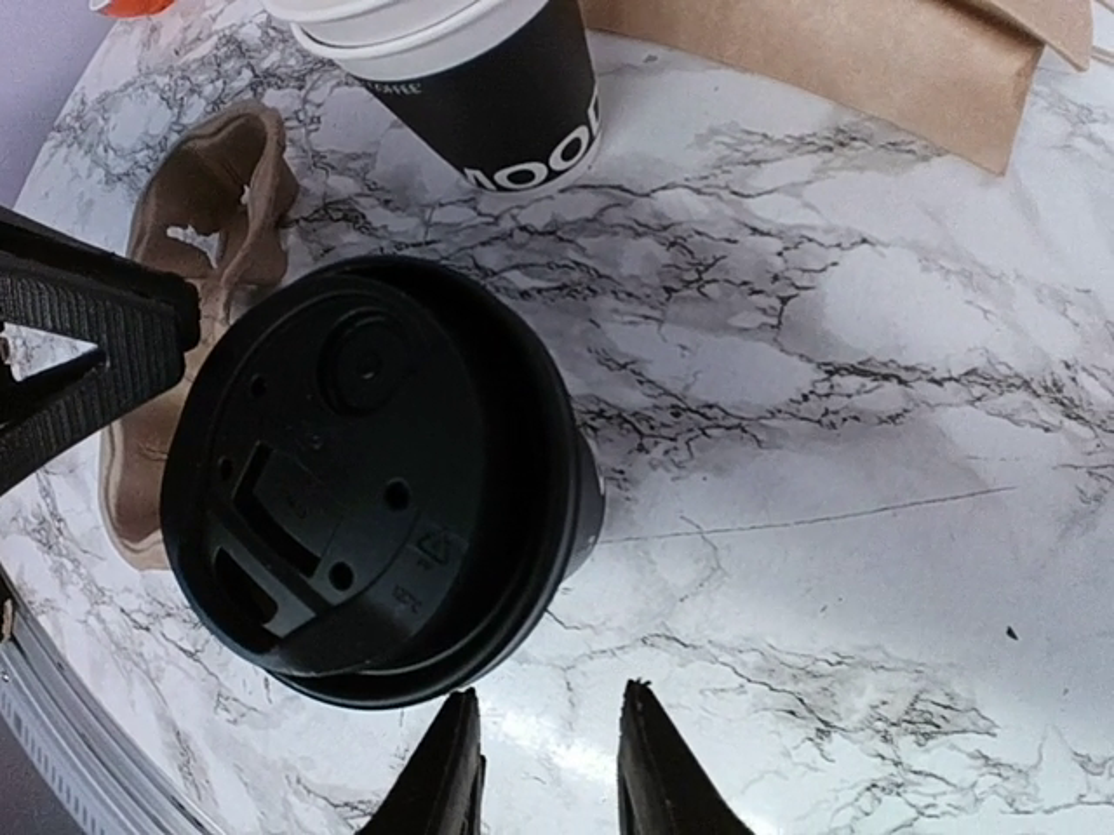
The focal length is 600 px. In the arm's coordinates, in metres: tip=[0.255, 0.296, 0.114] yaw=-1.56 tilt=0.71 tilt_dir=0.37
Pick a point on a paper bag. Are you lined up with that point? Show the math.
Paper bag: at (942, 68)
Going straight down, the gripper lands at: (636, 626)
Offset right in the picture ≈ 0.137 m
Offset up in the picture ≈ 0.192 m
Picture right, in the arm's axes = (cos(yaw), sin(yaw)) = (cos(-1.56), sin(-1.56)) = (0.011, -1.000)
Picture up, in the arm's axes = (-sin(yaw), cos(yaw)) = (1.000, 0.011)
Move = offset right × picture right + offset up × picture up = 0.137 × (0.011, -1.000) + 0.192 × (1.000, 0.011) = (0.194, -0.135) m
Goal = tip + move = (0.255, 0.296) + (0.194, -0.135) = (0.449, 0.161) m
Distance to move = √(0.194² + (-0.135)²) = 0.236 m
Lined up (within 0.02 m)? 0.236 ≥ 0.02, so no
